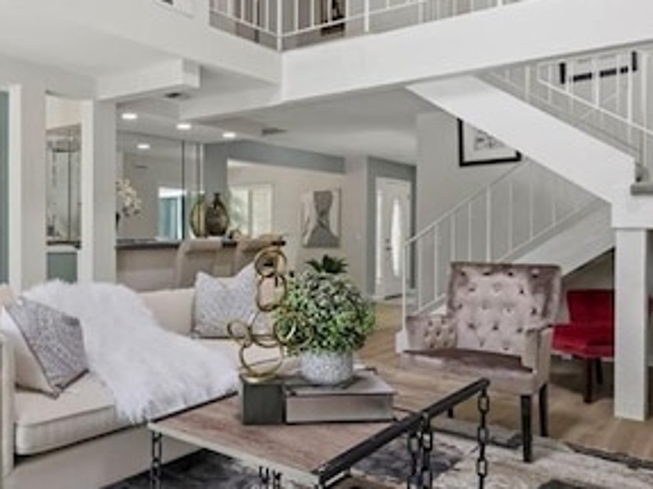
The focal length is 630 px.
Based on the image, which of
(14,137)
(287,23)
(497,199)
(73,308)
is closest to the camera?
(73,308)

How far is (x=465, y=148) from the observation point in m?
6.28

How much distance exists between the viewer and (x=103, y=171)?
5.14m

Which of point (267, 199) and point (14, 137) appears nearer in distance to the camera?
point (14, 137)

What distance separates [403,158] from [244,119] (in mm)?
4413

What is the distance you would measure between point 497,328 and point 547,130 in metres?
1.32

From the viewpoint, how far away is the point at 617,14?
3.63 metres

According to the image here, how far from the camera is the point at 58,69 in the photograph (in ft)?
14.8

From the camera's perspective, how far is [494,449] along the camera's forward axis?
11.3 ft

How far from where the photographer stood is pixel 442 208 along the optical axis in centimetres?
643

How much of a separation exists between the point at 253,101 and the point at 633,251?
278 cm

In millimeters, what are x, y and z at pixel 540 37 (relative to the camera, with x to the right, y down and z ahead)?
(1179, -1189, 3819)

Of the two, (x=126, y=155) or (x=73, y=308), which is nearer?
(x=73, y=308)

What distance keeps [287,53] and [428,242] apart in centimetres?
264

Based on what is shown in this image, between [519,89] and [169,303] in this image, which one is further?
[519,89]

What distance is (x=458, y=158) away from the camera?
6.33m

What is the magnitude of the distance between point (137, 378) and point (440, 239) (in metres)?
4.31

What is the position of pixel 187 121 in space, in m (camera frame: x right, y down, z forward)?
(-1.35, -1.18, 5.89)

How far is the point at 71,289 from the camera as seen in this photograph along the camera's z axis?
2.93 metres

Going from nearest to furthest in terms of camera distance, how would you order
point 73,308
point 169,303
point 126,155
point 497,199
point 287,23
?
point 73,308
point 169,303
point 497,199
point 287,23
point 126,155

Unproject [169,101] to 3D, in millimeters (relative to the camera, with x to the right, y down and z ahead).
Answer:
(-1445, -1307, 5545)

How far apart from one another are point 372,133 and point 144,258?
123 inches

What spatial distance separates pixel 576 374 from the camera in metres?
5.35
